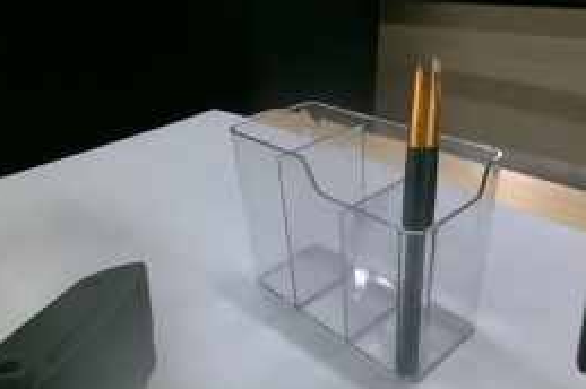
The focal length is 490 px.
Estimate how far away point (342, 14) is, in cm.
124.2
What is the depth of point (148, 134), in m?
0.570
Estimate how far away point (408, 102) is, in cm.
173.3
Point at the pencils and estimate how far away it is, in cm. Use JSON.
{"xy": [421, 209], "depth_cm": 22.9}
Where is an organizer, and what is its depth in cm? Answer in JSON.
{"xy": [365, 234], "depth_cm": 20.7}
